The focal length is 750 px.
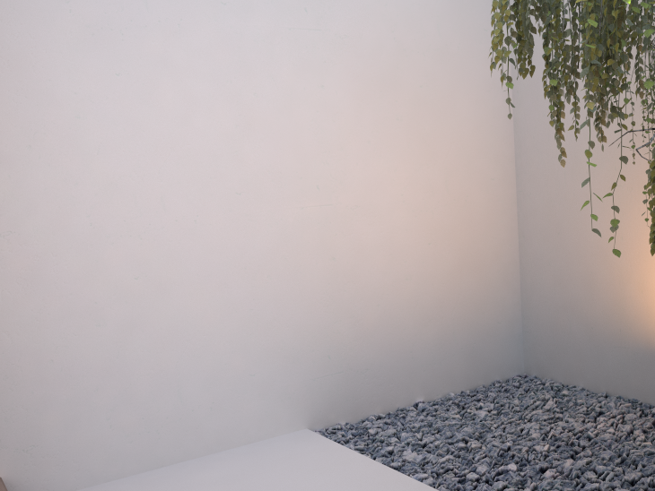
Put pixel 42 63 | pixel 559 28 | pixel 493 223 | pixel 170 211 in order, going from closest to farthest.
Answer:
pixel 559 28 < pixel 42 63 < pixel 170 211 < pixel 493 223

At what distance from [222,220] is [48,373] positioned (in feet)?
3.11

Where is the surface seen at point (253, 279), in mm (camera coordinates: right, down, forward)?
(-336, 167, 3788)

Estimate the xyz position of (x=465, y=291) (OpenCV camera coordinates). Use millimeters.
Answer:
(808, 271, 4363)

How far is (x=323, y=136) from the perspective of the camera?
155 inches

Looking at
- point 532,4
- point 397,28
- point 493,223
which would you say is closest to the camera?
point 532,4

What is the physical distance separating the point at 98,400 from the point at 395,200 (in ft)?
5.63

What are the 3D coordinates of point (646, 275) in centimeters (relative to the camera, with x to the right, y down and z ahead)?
(163, 15, 366)

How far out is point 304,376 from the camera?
392 centimetres

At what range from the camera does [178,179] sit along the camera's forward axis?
11.9ft

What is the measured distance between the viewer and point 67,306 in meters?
3.43

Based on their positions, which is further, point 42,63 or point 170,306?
point 170,306

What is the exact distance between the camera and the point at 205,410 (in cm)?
370

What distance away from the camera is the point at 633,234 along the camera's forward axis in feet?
12.2

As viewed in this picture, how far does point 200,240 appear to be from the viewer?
12.0ft

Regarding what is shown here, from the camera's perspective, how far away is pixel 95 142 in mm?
3467

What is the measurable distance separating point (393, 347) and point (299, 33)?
1.71 m

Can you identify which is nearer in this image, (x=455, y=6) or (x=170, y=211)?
(x=170, y=211)

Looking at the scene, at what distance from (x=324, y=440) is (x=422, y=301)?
0.97 m

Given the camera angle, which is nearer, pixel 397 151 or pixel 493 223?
pixel 397 151

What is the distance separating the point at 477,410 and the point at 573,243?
3.55 feet

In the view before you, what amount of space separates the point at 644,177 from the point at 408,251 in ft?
4.36

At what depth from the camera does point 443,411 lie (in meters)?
4.01
